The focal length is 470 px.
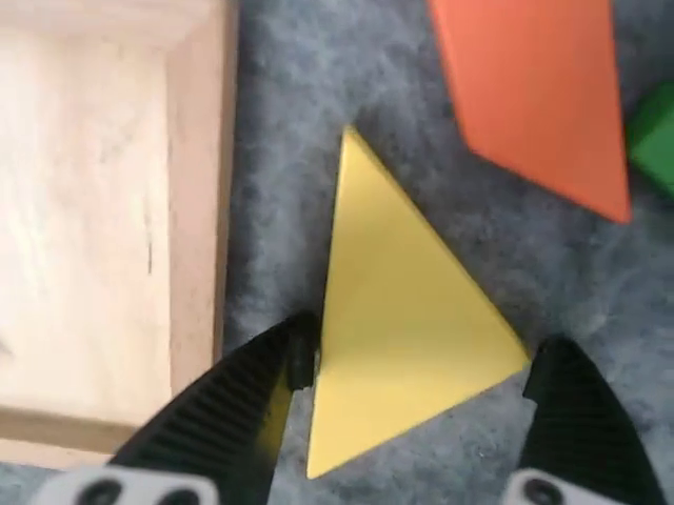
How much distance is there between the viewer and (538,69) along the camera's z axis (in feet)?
0.261

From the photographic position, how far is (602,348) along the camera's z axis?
0.377 feet

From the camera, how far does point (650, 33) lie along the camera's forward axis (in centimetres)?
8.5

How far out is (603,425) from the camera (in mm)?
86

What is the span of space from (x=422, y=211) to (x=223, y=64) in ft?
0.159

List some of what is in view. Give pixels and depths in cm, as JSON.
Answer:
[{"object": "flat yellow triangle", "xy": [405, 305], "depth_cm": 10.9}, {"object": "orange parallelogram", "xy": [537, 95], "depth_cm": 8.1}]

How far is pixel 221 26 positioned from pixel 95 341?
3.28 inches

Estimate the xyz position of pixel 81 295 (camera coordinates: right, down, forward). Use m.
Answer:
(-0.063, 0.010, 0.114)

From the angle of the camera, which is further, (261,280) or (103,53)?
(261,280)

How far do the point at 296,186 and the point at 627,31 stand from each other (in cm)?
6.8

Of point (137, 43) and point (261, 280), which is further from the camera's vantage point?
point (261, 280)

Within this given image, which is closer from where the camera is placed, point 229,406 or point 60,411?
point 229,406

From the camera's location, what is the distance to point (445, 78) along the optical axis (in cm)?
8.9

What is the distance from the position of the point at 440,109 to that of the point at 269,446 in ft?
0.244

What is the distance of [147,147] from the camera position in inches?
3.81

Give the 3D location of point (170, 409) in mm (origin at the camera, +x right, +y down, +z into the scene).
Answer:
(-33, 29, 89)

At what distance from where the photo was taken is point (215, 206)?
0.096 meters

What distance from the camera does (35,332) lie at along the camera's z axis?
0.120 metres
